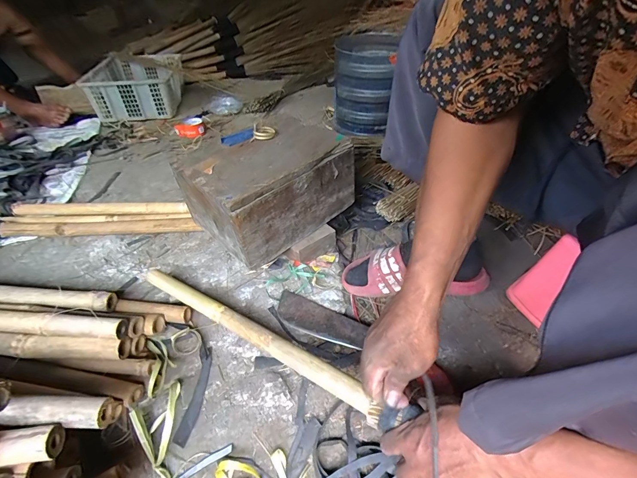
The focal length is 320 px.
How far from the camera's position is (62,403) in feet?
1.199

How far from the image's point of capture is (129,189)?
0.913 meters

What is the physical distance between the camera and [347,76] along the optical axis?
0.941m

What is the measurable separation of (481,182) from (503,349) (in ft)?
1.117

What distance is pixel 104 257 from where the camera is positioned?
709mm

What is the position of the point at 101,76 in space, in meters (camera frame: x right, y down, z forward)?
(-0.826, -0.617, 1.234)

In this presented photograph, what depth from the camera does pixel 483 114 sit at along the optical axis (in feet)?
1.025

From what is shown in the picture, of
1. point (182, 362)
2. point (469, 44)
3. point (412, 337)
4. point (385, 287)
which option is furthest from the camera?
point (385, 287)

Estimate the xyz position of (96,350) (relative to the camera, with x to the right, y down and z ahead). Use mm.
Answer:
(-328, 165, 479)

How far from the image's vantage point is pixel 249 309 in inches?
24.32

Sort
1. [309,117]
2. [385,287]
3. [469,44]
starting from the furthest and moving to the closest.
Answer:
1. [309,117]
2. [385,287]
3. [469,44]

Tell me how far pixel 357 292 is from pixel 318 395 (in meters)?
0.200

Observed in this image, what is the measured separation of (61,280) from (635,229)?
0.852 metres

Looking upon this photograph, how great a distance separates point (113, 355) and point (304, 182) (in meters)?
0.413

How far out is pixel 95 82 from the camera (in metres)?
1.111

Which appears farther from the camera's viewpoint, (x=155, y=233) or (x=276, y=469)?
(x=155, y=233)

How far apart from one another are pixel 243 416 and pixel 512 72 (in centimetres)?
53.7

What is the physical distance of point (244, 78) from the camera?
1717 mm

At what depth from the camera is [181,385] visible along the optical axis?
51.2 centimetres

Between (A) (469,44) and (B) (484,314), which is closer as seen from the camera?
(A) (469,44)

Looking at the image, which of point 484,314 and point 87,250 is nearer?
point 484,314

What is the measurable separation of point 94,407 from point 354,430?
1.119ft

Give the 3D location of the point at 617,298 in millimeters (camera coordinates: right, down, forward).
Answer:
(167, 33, 181)
